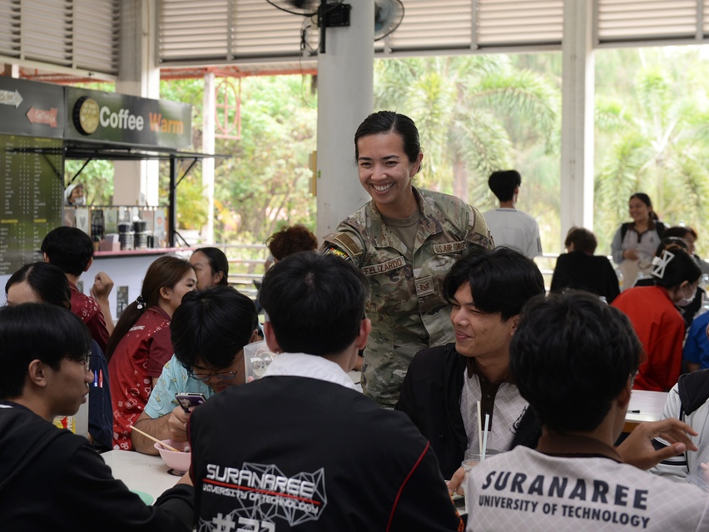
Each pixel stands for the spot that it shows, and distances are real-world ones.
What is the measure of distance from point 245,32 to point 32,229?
4281 mm

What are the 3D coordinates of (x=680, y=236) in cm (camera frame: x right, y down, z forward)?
(270, -25, 756)

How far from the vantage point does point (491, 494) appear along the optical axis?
1.56 metres

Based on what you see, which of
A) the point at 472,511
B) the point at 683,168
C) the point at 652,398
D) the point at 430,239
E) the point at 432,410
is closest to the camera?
the point at 472,511

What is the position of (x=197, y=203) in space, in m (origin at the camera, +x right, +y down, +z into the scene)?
(-2.39, -0.95, 13.89)

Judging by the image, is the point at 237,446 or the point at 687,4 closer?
the point at 237,446

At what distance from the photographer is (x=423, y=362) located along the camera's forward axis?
2616mm

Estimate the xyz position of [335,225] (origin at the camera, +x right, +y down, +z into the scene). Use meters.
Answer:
(-0.12, -0.26, 5.88)

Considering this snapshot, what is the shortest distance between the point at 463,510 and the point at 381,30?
4.96m

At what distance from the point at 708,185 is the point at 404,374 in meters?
19.0

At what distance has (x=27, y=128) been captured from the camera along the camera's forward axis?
26.2 feet

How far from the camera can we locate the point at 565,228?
10052 millimetres

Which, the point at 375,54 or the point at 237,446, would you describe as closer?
the point at 237,446

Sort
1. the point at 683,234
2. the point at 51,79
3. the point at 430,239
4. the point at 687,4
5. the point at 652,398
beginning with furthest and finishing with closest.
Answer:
the point at 51,79
the point at 687,4
the point at 683,234
the point at 652,398
the point at 430,239

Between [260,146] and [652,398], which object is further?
[260,146]

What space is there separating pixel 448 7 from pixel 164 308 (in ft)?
24.5

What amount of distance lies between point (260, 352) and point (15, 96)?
603 cm

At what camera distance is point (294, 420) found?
158 cm

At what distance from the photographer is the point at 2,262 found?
309 inches

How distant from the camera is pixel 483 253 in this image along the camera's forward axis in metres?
2.54

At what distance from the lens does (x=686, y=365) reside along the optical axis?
14.8ft

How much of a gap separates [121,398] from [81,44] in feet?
28.2

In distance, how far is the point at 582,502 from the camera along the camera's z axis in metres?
1.46
